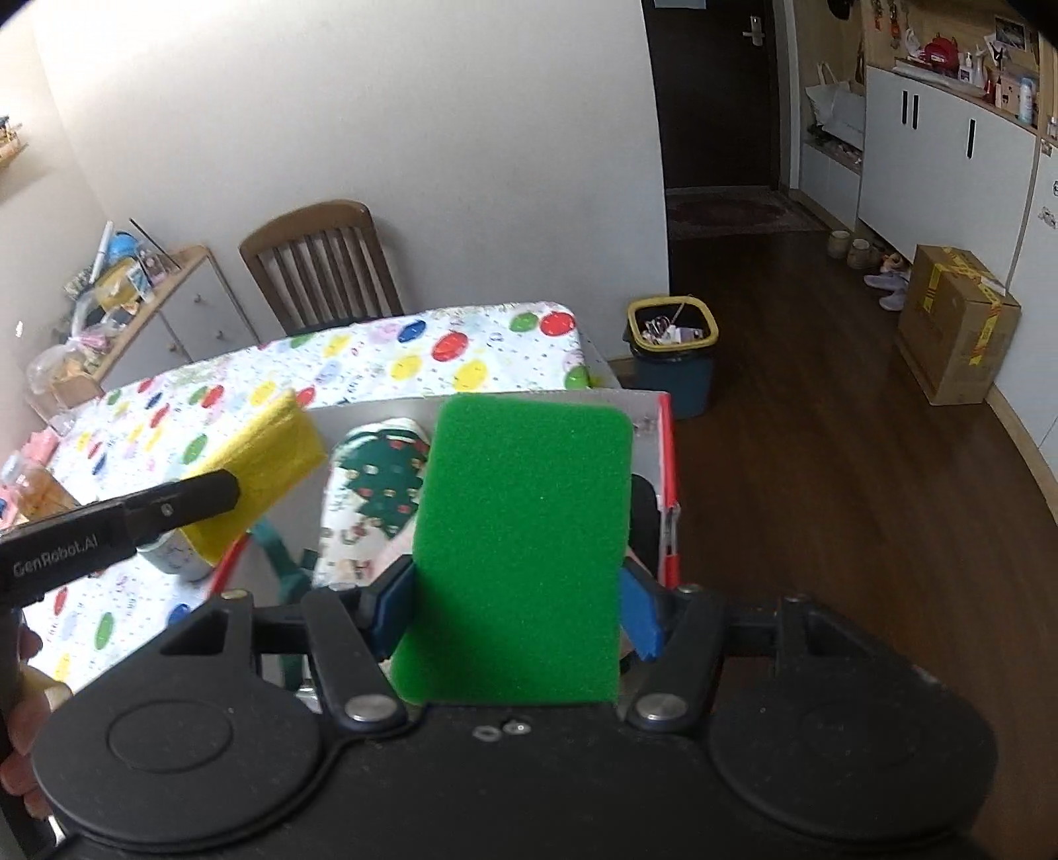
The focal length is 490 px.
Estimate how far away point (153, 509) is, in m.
0.14
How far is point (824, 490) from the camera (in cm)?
112.8
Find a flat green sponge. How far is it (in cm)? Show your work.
Position in the image: (523, 563)
Opposite edges: (413, 545), (623, 561)
Span in pixels = √((623 − 413)² + (561 − 545)²) = 211 px
Actual span ≈ 5.8 cm
Distance from the camera = focal length × actual span / span in pixels = 490 × 5.8 / 211 = 13.5 cm
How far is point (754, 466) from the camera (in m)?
1.23
